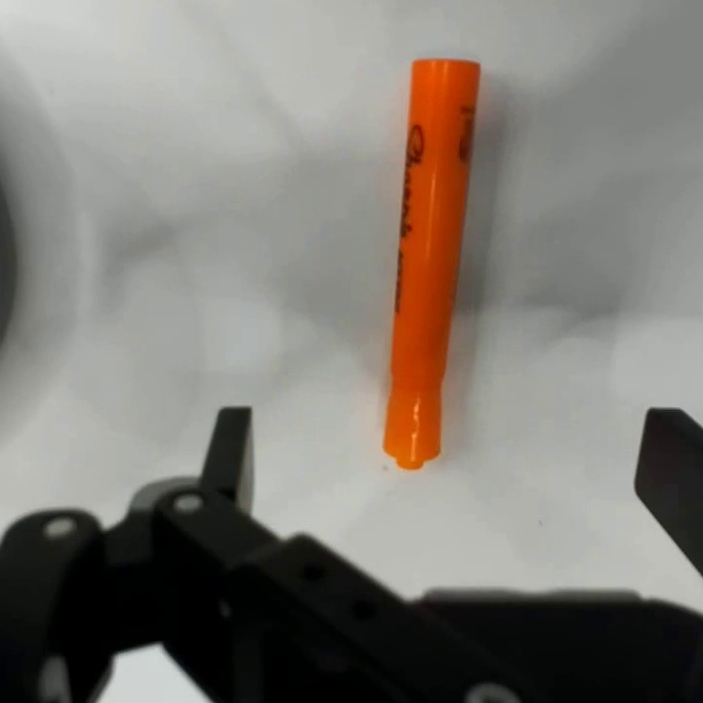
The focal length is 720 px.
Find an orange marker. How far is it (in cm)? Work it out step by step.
Position in the image: (434, 225)
Opposite edges: (412, 469), (446, 59)
Apparent span = sqrt((446 - 412)**2 + (469 - 59)**2) = 411 px
True span ~ 12.0 cm
Distance = focal length * true span / apparent span = 720 * 12.0 / 411 = 21.0 cm
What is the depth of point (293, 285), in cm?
23.3
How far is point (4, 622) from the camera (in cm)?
8.8
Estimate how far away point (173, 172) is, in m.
0.229
